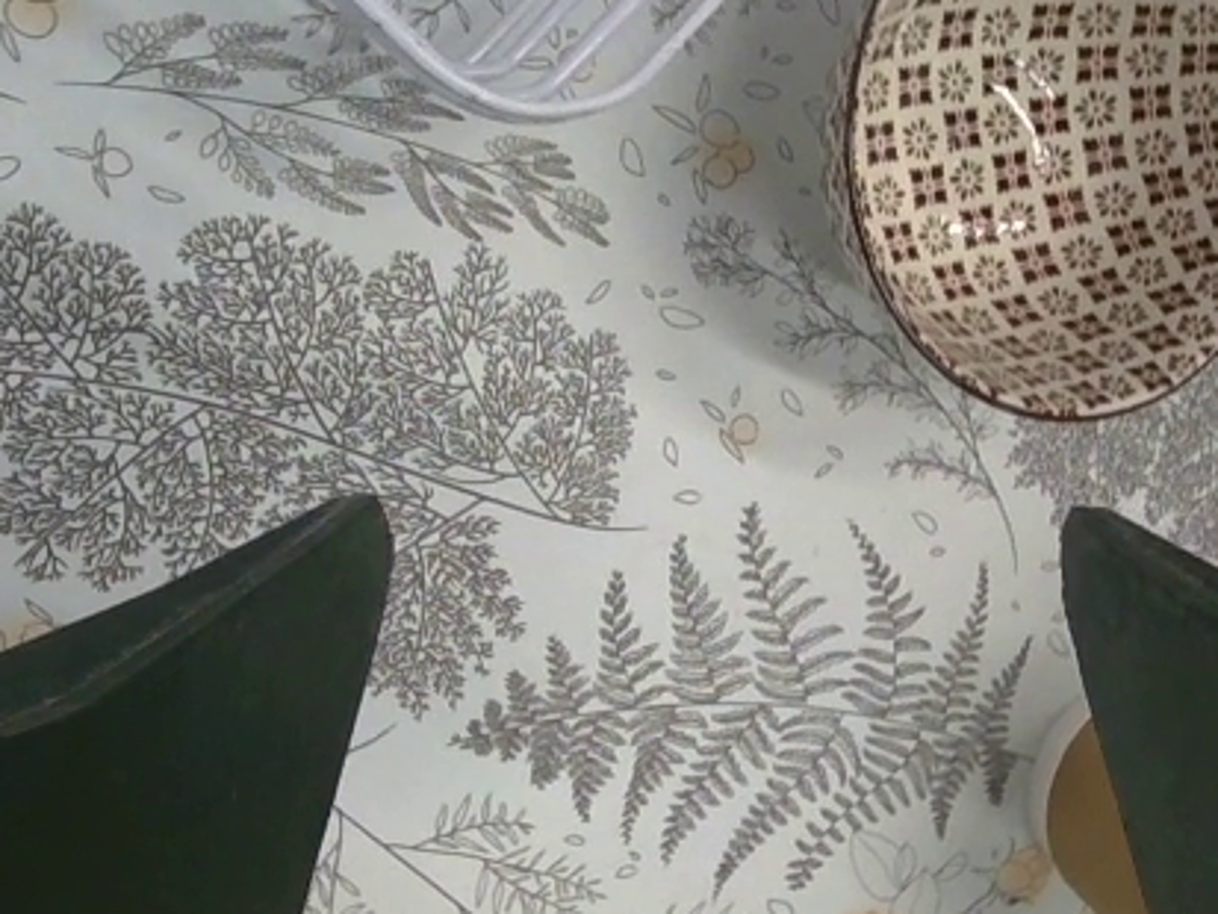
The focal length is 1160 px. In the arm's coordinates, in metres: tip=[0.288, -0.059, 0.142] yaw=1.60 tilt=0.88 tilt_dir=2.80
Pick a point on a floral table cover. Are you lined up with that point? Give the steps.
Floral table cover: at (169, 275)
Spot straight below the gripper: (506, 431)
Offset right in the image ~ -0.068 m
Offset up in the image ~ 0.035 m
Image right, in the arm's axes = (cos(yaw), sin(yaw)) = (cos(1.60), sin(1.60)) = (-0.029, 1.000)
Image up, in the arm's axes = (-sin(yaw), cos(yaw)) = (-1.000, -0.029)
Move = offset right * image right + offset up * image up = -0.068 * (-0.029, 1.000) + 0.035 * (-1.000, -0.029) = (-0.033, -0.069) m
Goal = tip + move = (0.288, -0.059) + (-0.033, -0.069) = (0.255, -0.128) m
Length of the move = sqrt((-0.033)**2 + (-0.069)**2) = 0.076 m
Lined up (within 0.02 m)? 0.076 >= 0.02, so no
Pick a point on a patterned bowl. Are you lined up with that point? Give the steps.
Patterned bowl: at (1066, 131)
Spot straight below the gripper: (506, 431)
Offset right in the image ~ 0.138 m
Offset up in the image ~ 0.073 m
Image right, in the arm's axes = (cos(yaw), sin(yaw)) = (cos(1.60), sin(1.60)) = (-0.029, 1.000)
Image up, in the arm's axes = (-sin(yaw), cos(yaw)) = (-1.000, -0.029)
Move = offset right * image right + offset up * image up = 0.138 * (-0.029, 1.000) + 0.073 * (-1.000, -0.029) = (-0.077, 0.136) m
Goal = tip + move = (0.288, -0.059) + (-0.077, 0.136) = (0.211, 0.077) m
Length of the move = sqrt((-0.077)**2 + 0.136**2) = 0.156 m
Lined up (within 0.02 m)? 0.156 >= 0.02, so no
